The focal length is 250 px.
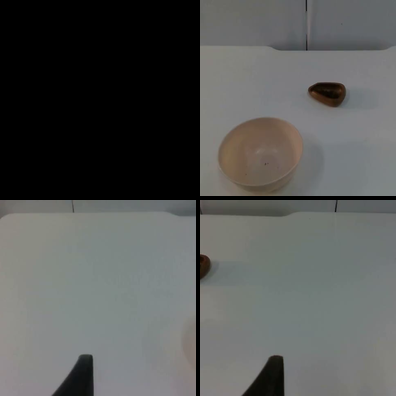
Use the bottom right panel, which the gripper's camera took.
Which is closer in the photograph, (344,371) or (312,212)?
(344,371)

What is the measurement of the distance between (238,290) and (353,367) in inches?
10.92

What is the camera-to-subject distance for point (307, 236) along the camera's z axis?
0.66m

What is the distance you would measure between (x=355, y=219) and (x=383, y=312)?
335 millimetres

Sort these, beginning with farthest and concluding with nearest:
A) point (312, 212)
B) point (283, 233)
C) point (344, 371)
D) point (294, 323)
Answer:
point (312, 212) > point (283, 233) > point (294, 323) > point (344, 371)

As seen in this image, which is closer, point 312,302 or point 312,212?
point 312,302

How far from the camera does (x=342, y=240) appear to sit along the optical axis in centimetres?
64.2

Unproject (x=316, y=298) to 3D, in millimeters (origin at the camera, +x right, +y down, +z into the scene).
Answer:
(38, 1, 510)

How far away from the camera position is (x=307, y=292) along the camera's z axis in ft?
1.71

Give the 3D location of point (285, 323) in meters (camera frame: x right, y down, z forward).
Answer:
(-0.024, 0.048, 0.468)

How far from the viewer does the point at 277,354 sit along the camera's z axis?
1.390 ft

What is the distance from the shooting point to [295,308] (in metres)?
0.49

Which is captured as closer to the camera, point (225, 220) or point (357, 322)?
point (357, 322)

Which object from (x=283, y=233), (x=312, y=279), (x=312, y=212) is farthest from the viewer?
(x=312, y=212)

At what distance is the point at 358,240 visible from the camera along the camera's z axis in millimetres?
640

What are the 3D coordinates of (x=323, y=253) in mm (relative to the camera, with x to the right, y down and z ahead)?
(61, -109, 609)

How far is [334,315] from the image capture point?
1.575 ft

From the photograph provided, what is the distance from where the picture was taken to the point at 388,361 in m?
0.41

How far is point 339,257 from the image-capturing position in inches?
23.55

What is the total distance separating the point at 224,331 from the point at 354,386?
0.804ft

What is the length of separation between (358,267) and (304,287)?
0.14 meters

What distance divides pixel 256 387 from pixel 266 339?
36.2 centimetres

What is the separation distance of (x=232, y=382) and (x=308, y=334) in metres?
0.15
